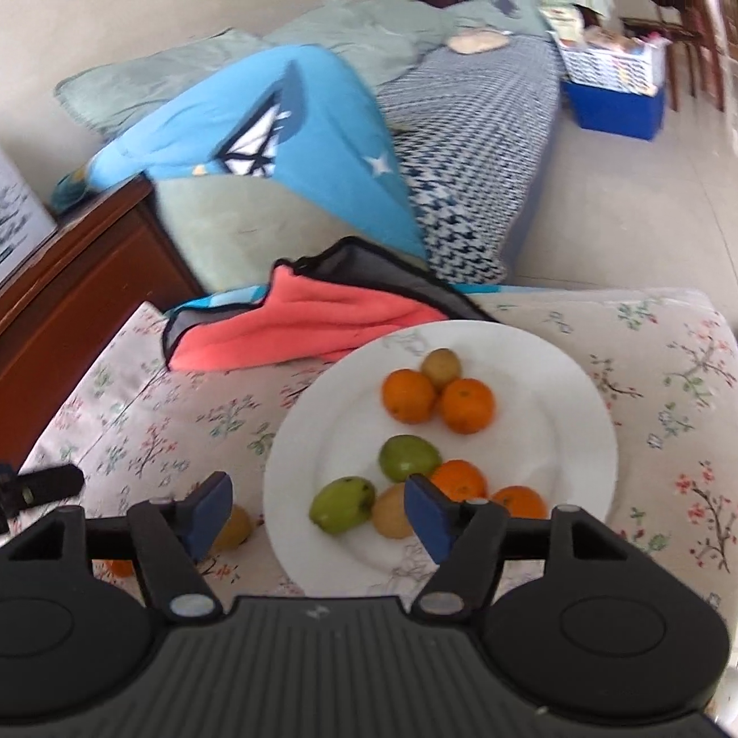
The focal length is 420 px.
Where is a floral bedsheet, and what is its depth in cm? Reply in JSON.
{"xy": [146, 431], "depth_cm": 36.9}
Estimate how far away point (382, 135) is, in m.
0.31
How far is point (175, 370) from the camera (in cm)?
42.7
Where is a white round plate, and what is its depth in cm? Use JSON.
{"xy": [550, 436], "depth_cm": 20.6}
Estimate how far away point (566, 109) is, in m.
1.22
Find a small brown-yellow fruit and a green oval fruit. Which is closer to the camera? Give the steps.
Small brown-yellow fruit: pixel (440, 367), depth ≈ 24.5 cm
Green oval fruit: pixel (402, 457), depth ≈ 21.3 cm
Compare the depths: 21.3 < 24.5
Closer: green oval fruit
